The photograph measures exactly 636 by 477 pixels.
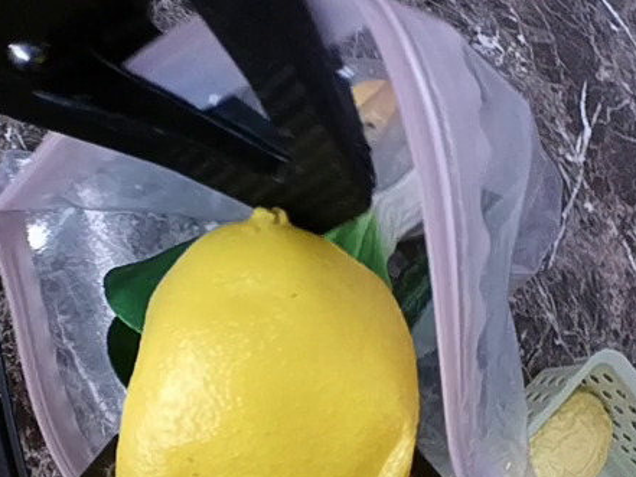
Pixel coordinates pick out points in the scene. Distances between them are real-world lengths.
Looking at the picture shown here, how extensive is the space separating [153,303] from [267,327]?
2.0 centimetres

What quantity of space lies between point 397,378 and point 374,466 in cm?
1.5

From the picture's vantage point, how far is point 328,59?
73mm

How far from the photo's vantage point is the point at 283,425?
0.068 meters

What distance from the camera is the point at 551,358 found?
1.073 feet

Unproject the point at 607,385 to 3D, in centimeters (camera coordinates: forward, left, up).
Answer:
(26.1, -17.9, -9.1)

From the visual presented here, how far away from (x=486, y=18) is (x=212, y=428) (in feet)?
1.404

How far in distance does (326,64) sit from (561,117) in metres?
0.366

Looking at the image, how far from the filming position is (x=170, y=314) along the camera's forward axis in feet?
0.236

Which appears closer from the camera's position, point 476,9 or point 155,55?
point 155,55

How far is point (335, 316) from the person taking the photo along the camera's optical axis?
3.00 inches

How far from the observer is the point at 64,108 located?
0.077 metres

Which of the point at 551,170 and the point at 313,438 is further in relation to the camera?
the point at 551,170

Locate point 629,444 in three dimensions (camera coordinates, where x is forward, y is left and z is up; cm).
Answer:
(27.8, -21.8, -14.3)

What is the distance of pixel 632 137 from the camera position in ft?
1.198

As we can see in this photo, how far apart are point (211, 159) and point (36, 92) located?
34mm

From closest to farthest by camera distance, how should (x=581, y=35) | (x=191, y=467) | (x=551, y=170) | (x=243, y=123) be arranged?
(x=191, y=467) < (x=243, y=123) < (x=551, y=170) < (x=581, y=35)

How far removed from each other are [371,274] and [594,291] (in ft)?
1.050

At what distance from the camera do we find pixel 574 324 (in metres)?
0.332

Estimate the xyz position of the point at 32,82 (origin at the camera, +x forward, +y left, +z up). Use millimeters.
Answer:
(72, 49, 27)

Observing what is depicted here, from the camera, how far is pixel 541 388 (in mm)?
290

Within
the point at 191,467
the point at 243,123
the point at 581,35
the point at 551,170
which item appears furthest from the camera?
the point at 581,35

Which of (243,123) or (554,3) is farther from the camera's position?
(554,3)
